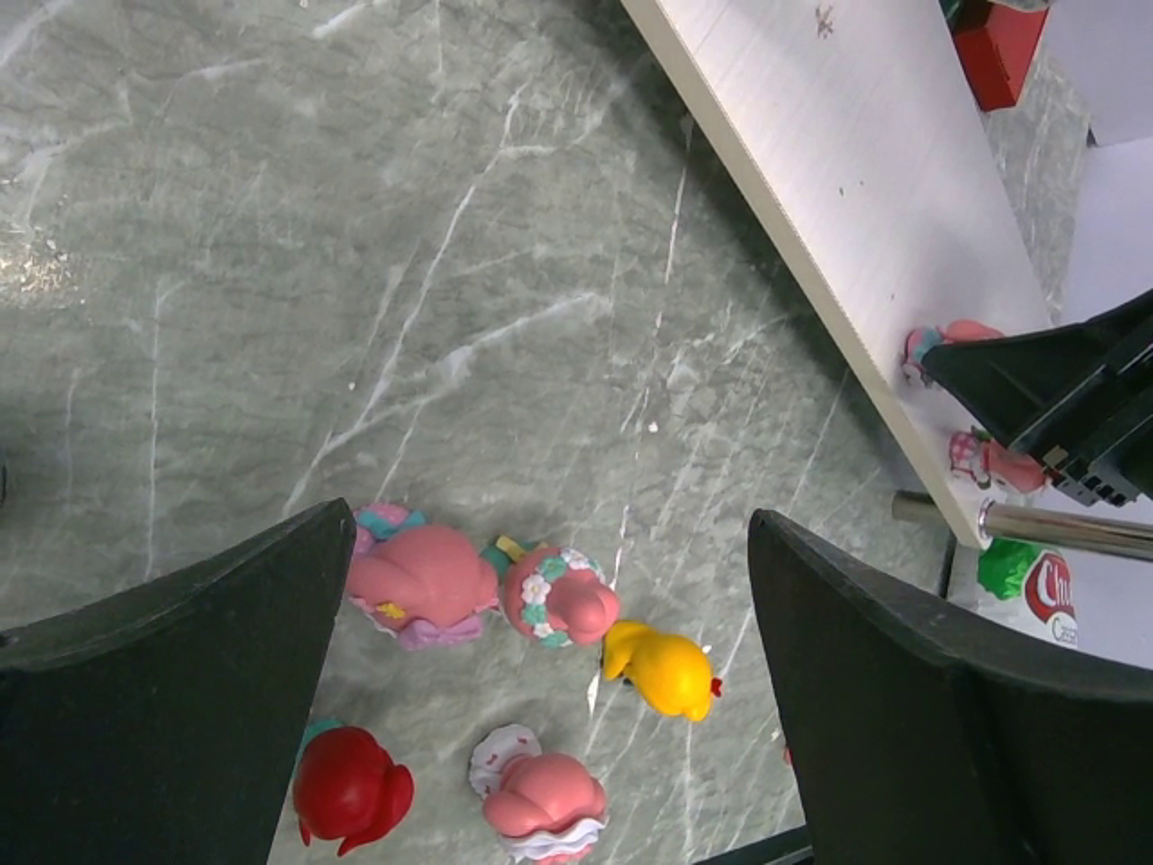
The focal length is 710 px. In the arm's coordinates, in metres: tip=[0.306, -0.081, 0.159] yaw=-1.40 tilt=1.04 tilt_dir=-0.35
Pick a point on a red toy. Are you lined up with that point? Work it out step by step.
Red toy: at (354, 793)
Spot straight below the gripper: (305, 469)
Offset right in the picture ≈ 0.000 m
Offset up in the picture ≈ -0.106 m
Picture right, in the arm's axes = (cos(yaw), sin(yaw)) = (cos(-1.40), sin(-1.40)) = (0.170, -0.985)
Picture up, in the arm's axes = (-sin(yaw), cos(yaw)) = (0.985, 0.170)
Move = offset right * picture right + offset up * picture up = 0.000 * (0.170, -0.985) + (-0.106) * (0.985, 0.170) = (-0.104, -0.018) m
Goal = tip + move = (0.306, -0.081) + (-0.104, -0.018) = (0.202, -0.099) m
Length of the move = sqrt((-0.104)^2 + (-0.018)^2) = 0.106 m
Lined up (within 0.02 m)? 0.106 >= 0.02, so no
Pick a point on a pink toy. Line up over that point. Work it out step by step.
Pink toy: at (546, 806)
Spot straight below the gripper: (305, 469)
Offset right in the picture ≈ 0.080 m
Offset up in the picture ≈ -0.138 m
Picture right, in the arm's axes = (cos(yaw), sin(yaw)) = (cos(-1.40), sin(-1.40)) = (0.170, -0.985)
Picture up, in the arm's axes = (-sin(yaw), cos(yaw)) = (0.985, 0.170)
Move = offset right * picture right + offset up * picture up = 0.080 * (0.170, -0.985) + (-0.138) * (0.985, 0.170) = (-0.122, -0.102) m
Goal = tip + move = (0.306, -0.081) + (-0.122, -0.102) = (0.184, -0.183) m
Length of the move = sqrt((-0.122)^2 + (-0.102)^2) = 0.159 m
Already lined up (within 0.02 m)? 0.159 >= 0.02, so no
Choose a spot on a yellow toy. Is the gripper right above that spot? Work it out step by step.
Yellow toy: at (667, 667)
Spot straight below the gripper: (305, 469)
Offset right in the picture ≈ 0.155 m
Offset up in the picture ≈ -0.098 m
Picture right, in the arm's axes = (cos(yaw), sin(yaw)) = (cos(-1.40), sin(-1.40)) = (0.170, -0.985)
Picture up, in the arm's axes = (-sin(yaw), cos(yaw)) = (0.985, 0.170)
Move = offset right * picture right + offset up * picture up = 0.155 * (0.170, -0.985) + (-0.098) * (0.985, 0.170) = (-0.070, -0.169) m
Goal = tip + move = (0.306, -0.081) + (-0.070, -0.169) = (0.236, -0.250) m
Length of the move = sqrt((-0.070)^2 + (-0.169)^2) = 0.183 m
Lined up (within 0.02 m)? 0.183 >= 0.02, so no
